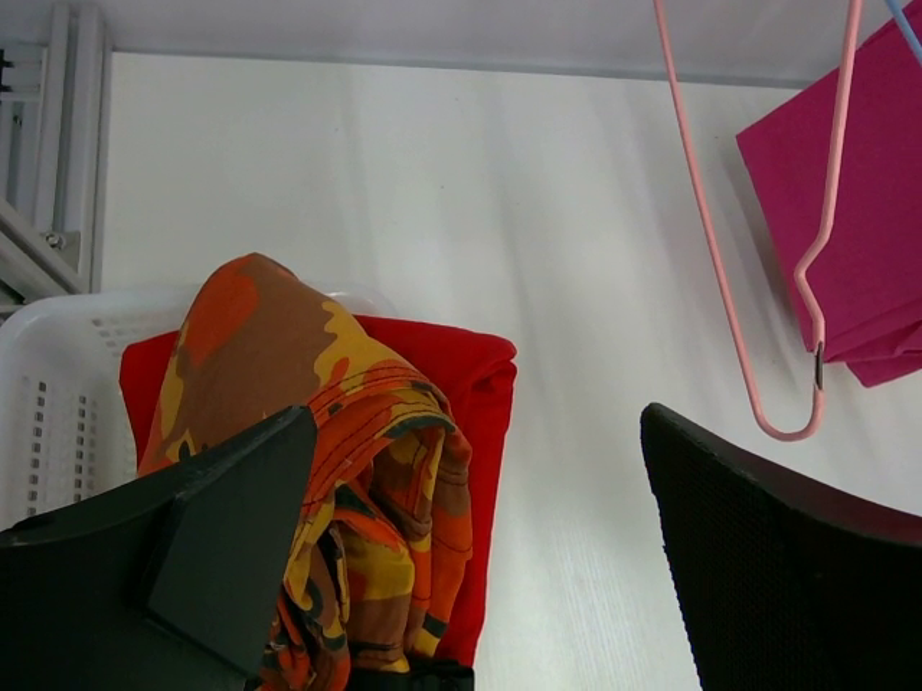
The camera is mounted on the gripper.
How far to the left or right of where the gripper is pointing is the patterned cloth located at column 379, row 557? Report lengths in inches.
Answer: left: 1.9
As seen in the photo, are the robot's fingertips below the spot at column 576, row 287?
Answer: yes
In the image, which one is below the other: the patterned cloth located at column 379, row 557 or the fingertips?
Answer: the patterned cloth located at column 379, row 557
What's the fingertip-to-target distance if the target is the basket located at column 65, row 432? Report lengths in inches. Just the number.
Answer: 15.1
